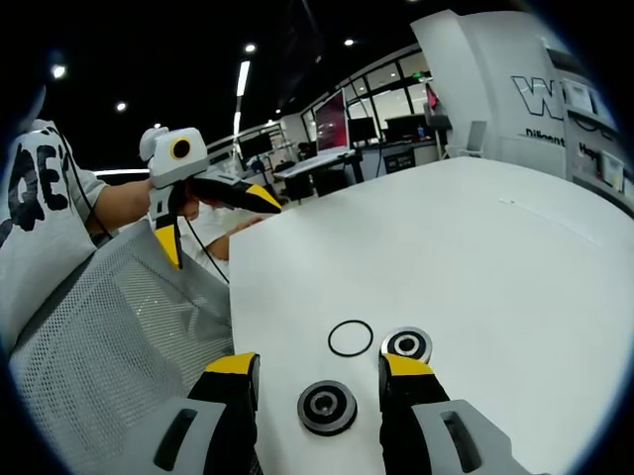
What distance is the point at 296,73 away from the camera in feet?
9.020

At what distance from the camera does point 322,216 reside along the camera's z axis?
1.655ft

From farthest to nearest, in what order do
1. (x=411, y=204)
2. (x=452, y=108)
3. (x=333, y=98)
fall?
(x=452, y=108)
(x=333, y=98)
(x=411, y=204)

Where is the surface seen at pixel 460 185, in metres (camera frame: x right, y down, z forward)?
(0.396, -0.188, 0.471)

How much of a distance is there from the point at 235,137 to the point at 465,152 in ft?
15.965

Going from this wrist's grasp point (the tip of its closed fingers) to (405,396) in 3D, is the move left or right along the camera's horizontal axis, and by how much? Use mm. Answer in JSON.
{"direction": "right", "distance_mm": 29}

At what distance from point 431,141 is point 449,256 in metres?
2.397

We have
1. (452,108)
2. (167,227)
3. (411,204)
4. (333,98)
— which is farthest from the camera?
(452,108)

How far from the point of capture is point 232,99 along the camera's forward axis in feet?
9.454

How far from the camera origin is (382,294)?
0.750 feet

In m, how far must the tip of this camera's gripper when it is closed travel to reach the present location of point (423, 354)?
0.077

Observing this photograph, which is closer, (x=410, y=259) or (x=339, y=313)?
(x=339, y=313)

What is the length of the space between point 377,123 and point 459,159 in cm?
362.0

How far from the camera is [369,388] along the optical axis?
13.8cm

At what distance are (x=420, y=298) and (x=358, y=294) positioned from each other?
0.241ft

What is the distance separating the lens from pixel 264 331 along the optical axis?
22.5 centimetres

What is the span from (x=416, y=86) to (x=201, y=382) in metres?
4.023

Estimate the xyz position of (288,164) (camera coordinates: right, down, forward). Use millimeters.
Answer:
(-140, -395, 881)

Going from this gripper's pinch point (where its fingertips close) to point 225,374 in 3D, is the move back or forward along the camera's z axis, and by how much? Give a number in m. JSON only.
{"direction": "back", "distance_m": 0.050}

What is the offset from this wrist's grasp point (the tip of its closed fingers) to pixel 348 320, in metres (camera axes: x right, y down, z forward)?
(0.026, 0.009, 0.083)

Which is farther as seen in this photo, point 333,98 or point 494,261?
point 333,98

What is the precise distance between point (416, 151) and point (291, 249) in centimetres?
225.9

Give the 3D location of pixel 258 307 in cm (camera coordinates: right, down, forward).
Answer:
(-8.3, 7.4, 26.6)

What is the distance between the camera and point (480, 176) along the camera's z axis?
1.667ft

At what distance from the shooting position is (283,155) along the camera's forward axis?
4076 millimetres

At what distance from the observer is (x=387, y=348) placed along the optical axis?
14.7 cm

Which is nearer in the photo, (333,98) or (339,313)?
(339,313)
